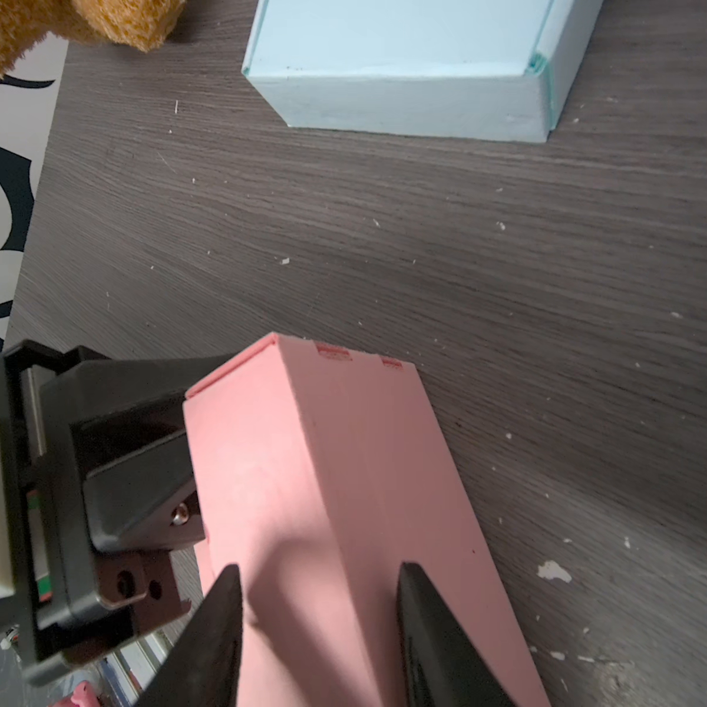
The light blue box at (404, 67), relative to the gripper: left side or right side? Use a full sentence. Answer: With respect to the fingers, the light blue box at (404, 67) is located on the right.
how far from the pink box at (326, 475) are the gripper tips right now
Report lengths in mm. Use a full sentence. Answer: Measured from the fingertips, the pink box at (326, 475) is 24 mm away.
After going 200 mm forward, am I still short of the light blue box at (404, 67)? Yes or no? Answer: No
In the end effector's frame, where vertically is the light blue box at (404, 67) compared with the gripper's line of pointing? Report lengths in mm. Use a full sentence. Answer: In the gripper frame, the light blue box at (404, 67)'s up/down displacement from the approach line is 113 mm up.
